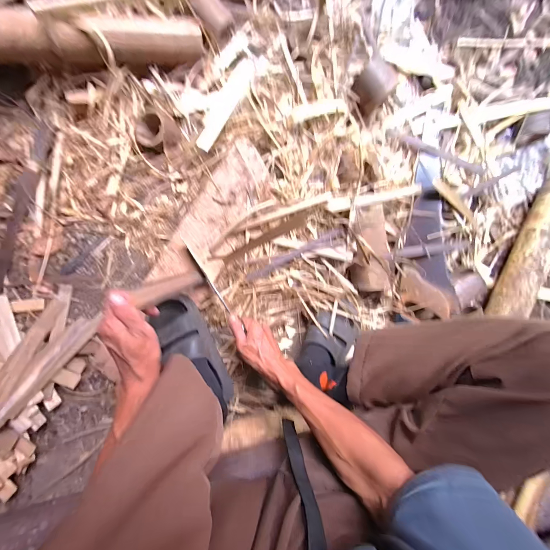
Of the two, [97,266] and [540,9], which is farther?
[540,9]

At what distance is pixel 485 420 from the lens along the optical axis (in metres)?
0.324

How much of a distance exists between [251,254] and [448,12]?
781 mm

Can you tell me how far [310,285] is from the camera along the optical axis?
22.95 inches

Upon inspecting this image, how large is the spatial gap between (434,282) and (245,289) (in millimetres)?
410

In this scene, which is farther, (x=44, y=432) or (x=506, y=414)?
(x=44, y=432)

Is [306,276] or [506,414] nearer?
[506,414]

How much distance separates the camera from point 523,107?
622mm

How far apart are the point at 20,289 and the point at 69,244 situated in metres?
0.133

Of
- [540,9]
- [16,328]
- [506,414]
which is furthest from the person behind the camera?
[540,9]

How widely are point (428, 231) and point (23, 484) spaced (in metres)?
0.987

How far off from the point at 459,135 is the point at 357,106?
0.837 ft

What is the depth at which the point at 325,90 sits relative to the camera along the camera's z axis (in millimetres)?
604

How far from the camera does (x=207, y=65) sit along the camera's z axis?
1.900 ft

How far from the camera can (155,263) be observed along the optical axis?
1.818ft

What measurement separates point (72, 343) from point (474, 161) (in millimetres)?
966

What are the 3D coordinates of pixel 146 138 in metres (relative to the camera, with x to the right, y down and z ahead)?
(-0.269, -0.286, 0.563)

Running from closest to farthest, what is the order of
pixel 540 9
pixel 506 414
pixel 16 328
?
pixel 506 414 < pixel 16 328 < pixel 540 9

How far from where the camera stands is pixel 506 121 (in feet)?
2.100

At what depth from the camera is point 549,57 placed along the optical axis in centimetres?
68.8

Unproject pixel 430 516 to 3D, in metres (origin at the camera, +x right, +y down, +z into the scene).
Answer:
(0.142, 0.219, 0.245)

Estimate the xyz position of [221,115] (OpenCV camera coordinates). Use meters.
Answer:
(-0.113, -0.340, 0.573)

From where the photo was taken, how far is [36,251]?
555mm
